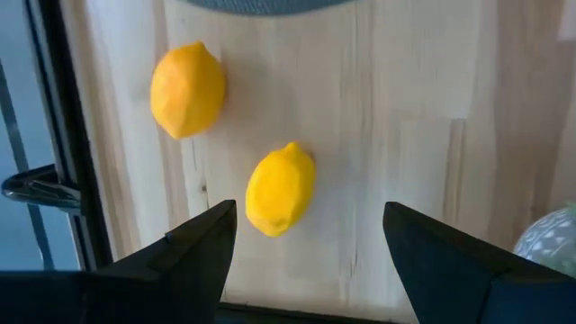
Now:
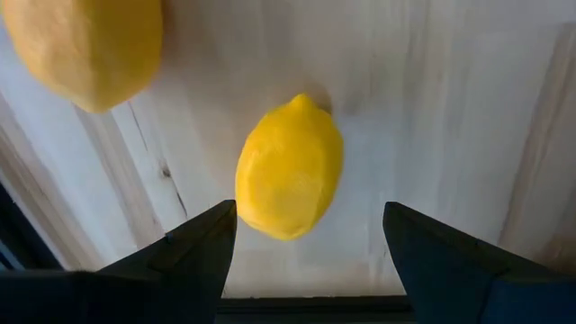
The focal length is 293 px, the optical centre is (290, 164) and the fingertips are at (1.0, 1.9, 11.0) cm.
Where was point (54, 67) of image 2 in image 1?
[167, 111]
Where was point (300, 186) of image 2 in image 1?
[284, 194]
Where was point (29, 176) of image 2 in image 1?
[116, 182]
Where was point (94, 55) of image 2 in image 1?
[188, 107]
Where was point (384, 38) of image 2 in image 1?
[347, 119]
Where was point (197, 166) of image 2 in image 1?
[225, 185]
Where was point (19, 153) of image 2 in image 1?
[116, 163]
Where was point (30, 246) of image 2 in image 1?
[99, 235]
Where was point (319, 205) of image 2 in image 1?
[295, 209]
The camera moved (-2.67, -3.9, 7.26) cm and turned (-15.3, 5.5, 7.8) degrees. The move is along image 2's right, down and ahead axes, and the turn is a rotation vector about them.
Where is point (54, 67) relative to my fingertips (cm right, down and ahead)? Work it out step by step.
Match in image 1: (167, 111)
Lens distortion: small
With the camera's turn undone = (167, 111) rotated by (15.3, -5.5, -7.8) degrees = (107, 42)
Disparity in x = 107 - 54 = 53 px
Pixels from centre = 107 - 290 = -183 px
Depth = (focal length · move right - pixels from centre · move ahead) / disparity = (293 · (-2.67) - (-183) · 7.26) / 53 = (-782.31 - (-1328.58)) / 53 = 546.27 / 53 = 10.3 cm
Right of the camera = (x - centre x) · depth / focal length = (54 - 290) · 10.3 / 293 = -8.3 cm
Down from the camera = (y - centre y) · depth / focal length = (67 - 164) · 10.3 / 293 = -3.4 cm
Offset = (right, down, depth) - fingertips = (-8.3, -3.4, 10.3) - (1.0, 1.9, 11.0) = (-9.3, -5.3, -0.7) cm
Between the fingers? no
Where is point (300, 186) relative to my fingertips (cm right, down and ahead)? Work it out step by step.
Match in image 1: (284, 194)
Lens distortion: small
With the camera's turn undone = (284, 194) rotated by (15.3, -5.5, -7.8) degrees = (254, 118)
Disparity in y = 118 - 186 = -68 px
Pixels from centre = 118 - 164 = -46 px
Depth = (focal length · move down - pixels from centre · move ahead) / disparity = (293 · (-3.9) - (-46) · 7.26) / (-68) = (-1142.7 - (-333.96)) / (-68) = -808.74 / (-68) = 11.9 cm
Right of the camera = (x - centre x) · depth / focal length = (300 - 290) · 11.9 / 293 = 0.4 cm
Down from the camera = (y - centre y) · depth / focal length = (186 - 164) · 11.9 / 293 = 0.9 cm
Offset = (right, down, depth) - fingertips = (0.4, 0.9, 11.9) - (1.0, 1.9, 11.0) = (-0.6, -1.0, 0.9) cm
Between the fingers? maybe
